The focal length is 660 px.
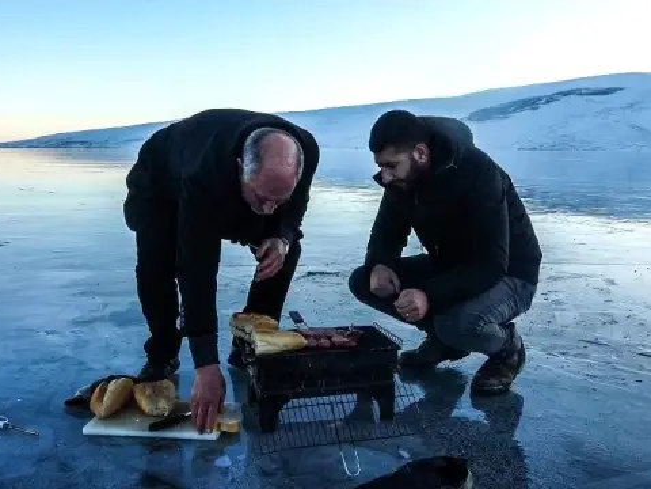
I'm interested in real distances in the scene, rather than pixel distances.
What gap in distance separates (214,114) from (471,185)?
1.36m

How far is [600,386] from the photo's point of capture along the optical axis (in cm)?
372

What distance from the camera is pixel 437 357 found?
400 cm

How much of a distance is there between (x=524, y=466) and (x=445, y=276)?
3.39 ft

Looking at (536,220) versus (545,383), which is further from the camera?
(536,220)

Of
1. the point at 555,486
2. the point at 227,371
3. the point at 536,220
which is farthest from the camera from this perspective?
the point at 536,220

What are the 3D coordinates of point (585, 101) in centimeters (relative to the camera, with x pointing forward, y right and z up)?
(7700, 2999, 1653)

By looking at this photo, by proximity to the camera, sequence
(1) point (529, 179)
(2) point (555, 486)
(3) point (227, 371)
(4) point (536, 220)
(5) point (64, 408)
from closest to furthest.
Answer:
(2) point (555, 486), (5) point (64, 408), (3) point (227, 371), (4) point (536, 220), (1) point (529, 179)

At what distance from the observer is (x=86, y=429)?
3.00 metres

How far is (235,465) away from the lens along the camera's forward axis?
9.04 feet

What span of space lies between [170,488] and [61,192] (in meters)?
14.3

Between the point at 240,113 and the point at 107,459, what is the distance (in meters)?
1.71

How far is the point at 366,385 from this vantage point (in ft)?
10.00

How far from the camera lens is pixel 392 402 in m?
3.16

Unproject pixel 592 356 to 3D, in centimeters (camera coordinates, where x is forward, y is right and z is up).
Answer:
(419, 168, -70)

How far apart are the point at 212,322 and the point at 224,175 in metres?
0.65

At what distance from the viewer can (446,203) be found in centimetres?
344

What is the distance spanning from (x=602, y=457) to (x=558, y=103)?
8170 cm

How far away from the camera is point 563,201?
13.8m

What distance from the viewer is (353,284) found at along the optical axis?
411 cm

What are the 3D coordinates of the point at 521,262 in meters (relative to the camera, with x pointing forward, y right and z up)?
(3.79, 1.12, -0.10)

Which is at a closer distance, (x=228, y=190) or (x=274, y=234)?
(x=228, y=190)

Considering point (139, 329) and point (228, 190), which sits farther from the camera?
point (139, 329)
